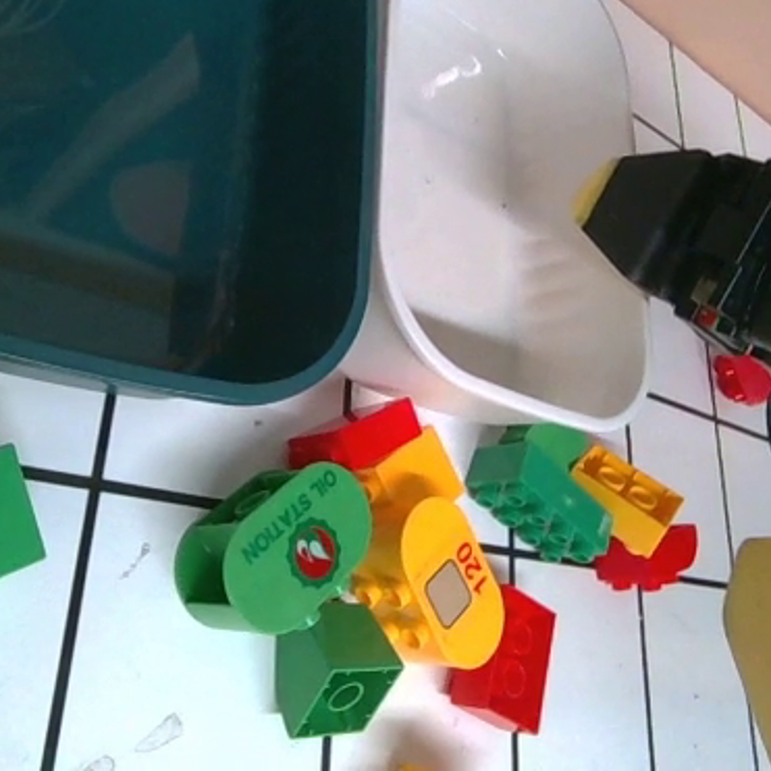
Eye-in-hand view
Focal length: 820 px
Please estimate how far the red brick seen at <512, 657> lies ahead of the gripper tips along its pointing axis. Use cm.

About 15.3 centimetres

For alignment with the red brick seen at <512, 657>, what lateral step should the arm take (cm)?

6.9 centimetres to the right

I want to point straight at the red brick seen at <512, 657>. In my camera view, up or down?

Down

